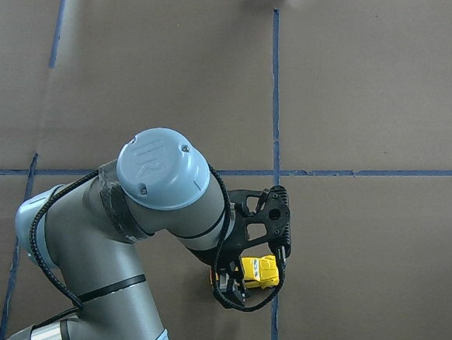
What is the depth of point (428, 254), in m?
0.85
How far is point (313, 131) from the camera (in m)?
0.93
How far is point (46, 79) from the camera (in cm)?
96.1
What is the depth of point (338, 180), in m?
0.89
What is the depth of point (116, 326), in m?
0.52
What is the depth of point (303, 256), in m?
0.85
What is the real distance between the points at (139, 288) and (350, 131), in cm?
51.9
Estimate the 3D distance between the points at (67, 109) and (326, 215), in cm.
48.2
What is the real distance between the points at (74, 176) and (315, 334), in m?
0.47
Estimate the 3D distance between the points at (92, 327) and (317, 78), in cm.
62.8
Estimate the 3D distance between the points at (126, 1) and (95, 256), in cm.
69.5
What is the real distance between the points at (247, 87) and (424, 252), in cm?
42.0
